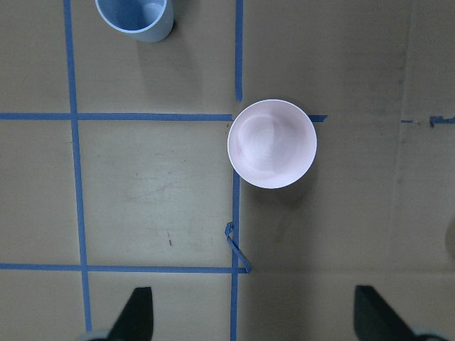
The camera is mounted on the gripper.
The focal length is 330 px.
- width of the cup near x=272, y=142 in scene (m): 0.119
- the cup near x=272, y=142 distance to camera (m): 0.481
